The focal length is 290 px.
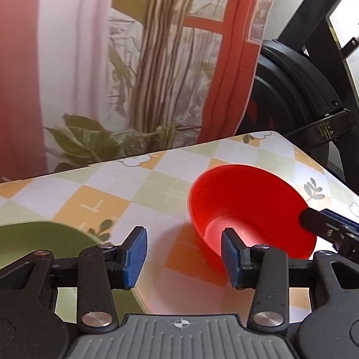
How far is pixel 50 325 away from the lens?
5.6cm

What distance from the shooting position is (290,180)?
0.360 metres

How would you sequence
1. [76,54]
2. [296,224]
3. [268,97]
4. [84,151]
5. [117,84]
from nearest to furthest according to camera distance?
[296,224], [76,54], [117,84], [84,151], [268,97]

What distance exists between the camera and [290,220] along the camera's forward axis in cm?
26.6

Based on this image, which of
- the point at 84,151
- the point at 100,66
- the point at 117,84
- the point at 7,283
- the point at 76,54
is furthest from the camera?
the point at 84,151

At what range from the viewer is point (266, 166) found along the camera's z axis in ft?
1.225

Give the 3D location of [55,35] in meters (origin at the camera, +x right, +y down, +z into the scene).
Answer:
(-0.151, -0.172, 0.298)

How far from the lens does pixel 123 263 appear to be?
9.7 centimetres

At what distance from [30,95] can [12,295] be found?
339 mm

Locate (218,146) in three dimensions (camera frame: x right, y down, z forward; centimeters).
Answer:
(5.2, -4.4, 39.0)

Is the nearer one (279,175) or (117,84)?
(279,175)

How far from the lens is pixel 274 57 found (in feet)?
1.910

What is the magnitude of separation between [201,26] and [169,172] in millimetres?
239

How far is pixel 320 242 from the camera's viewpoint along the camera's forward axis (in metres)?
0.292

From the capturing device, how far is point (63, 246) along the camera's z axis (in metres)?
0.194

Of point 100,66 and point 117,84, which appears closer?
point 100,66

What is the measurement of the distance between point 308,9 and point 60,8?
485mm

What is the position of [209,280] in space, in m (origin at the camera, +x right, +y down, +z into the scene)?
(0.026, 0.087, 0.241)

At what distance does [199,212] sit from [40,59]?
26.4cm

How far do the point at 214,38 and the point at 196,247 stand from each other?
0.335 meters

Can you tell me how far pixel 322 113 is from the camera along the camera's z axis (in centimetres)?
54.1

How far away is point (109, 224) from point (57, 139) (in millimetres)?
206

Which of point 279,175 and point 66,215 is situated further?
point 279,175
